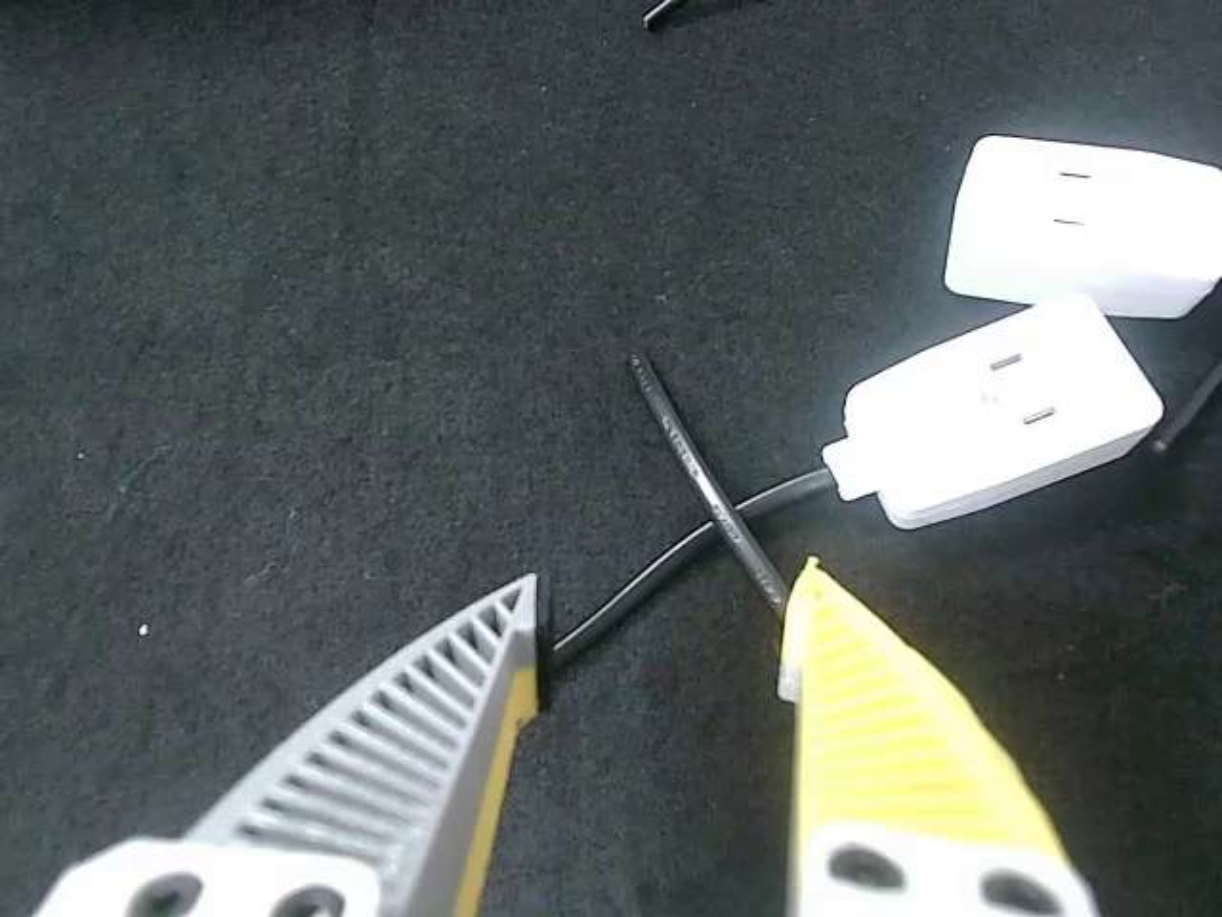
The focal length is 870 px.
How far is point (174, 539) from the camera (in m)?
0.197
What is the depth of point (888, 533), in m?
0.173
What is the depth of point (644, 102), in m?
0.225
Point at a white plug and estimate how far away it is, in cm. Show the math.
Pixel: (1033, 400)
Edge pixels: (835, 477), (1133, 359)
Span in the image = √((1133 - 835)² + (477 - 359)²) = 321 px
Real span ≈ 5.7 cm
Depth = focal length · real span / span in the image = 870 · 5.7 / 321 = 15.4 cm
